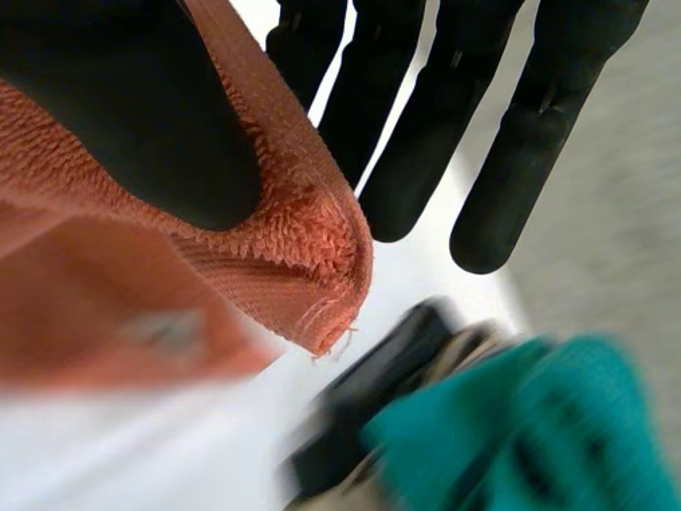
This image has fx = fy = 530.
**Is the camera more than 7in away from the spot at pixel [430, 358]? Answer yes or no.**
Yes

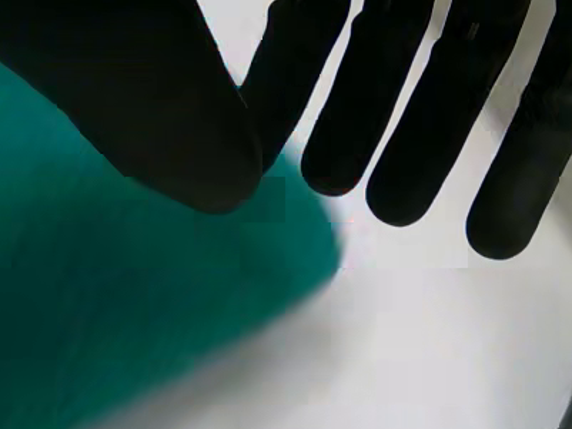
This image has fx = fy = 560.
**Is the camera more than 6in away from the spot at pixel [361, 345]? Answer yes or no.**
Yes

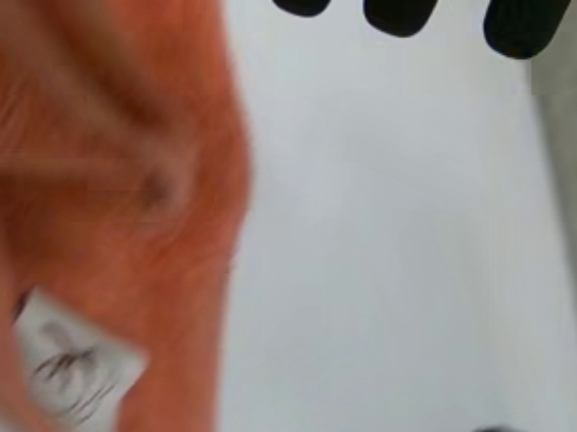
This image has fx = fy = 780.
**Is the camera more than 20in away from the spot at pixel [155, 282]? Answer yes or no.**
No

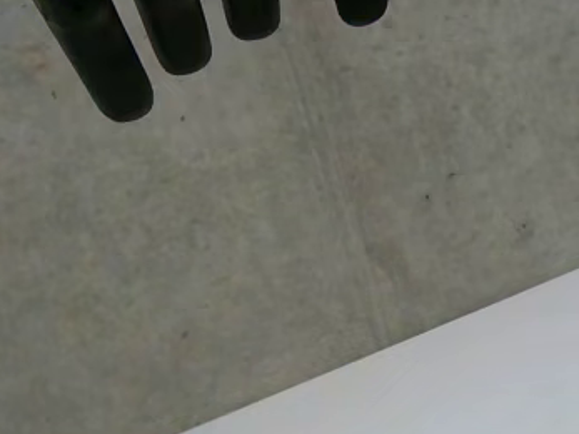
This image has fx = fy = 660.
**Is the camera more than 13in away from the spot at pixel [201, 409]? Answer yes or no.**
Yes

